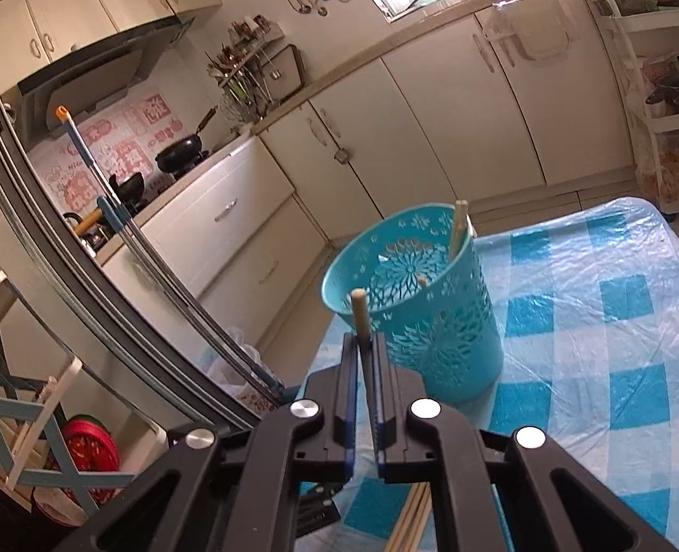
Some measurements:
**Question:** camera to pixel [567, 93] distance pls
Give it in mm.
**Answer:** 753

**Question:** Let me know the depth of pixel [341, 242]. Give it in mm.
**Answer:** 1738

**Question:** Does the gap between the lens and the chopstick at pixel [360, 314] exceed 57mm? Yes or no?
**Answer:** yes

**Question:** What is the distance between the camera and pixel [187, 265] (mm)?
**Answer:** 1143

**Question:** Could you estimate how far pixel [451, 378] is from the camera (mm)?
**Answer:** 268

